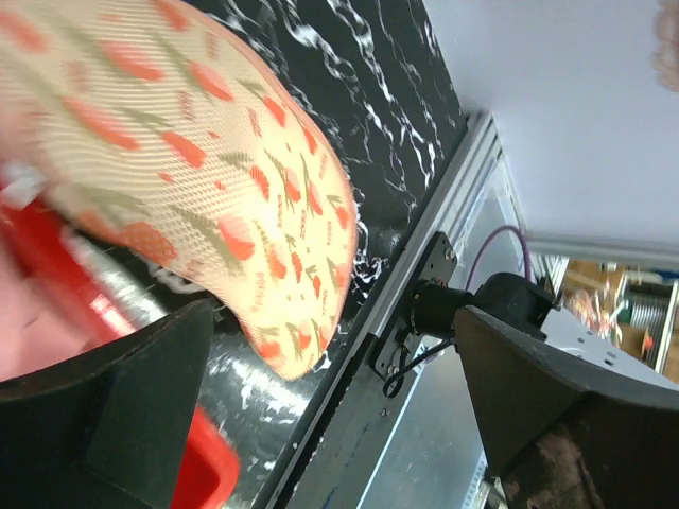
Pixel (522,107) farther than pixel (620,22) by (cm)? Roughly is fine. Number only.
14
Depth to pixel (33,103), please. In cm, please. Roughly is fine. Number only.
18
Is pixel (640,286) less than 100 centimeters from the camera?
no
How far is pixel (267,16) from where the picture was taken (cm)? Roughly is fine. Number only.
32
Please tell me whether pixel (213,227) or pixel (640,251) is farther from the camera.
pixel (640,251)
